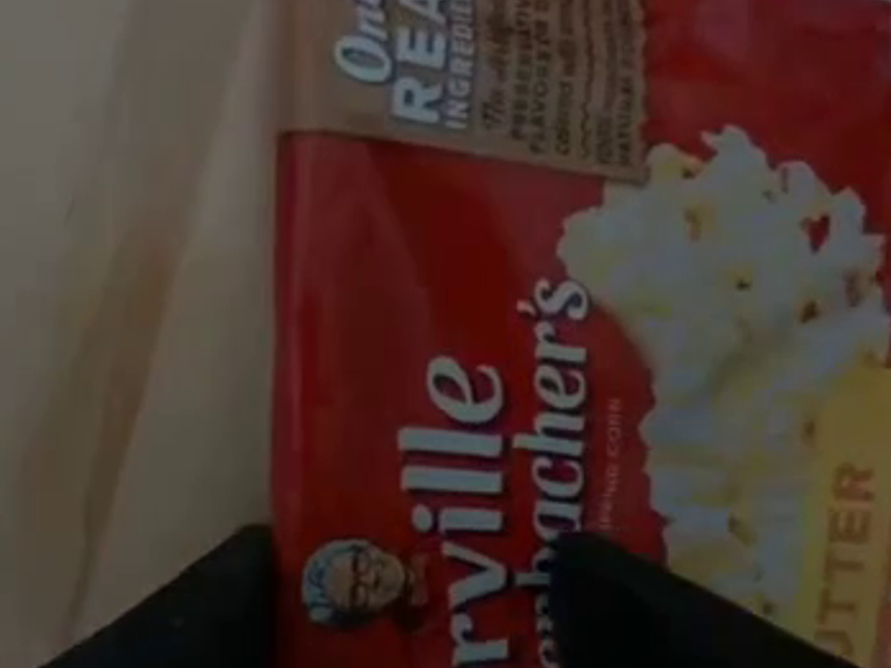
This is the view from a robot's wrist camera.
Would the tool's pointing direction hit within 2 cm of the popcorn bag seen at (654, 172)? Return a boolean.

False

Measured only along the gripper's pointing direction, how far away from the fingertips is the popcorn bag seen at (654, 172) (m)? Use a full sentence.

Counting only the direction the gripper points, the popcorn bag seen at (654, 172) is ahead of the jaw tips by 0.019 m.

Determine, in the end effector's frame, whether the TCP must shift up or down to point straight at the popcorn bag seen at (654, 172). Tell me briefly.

Move the gripper up.

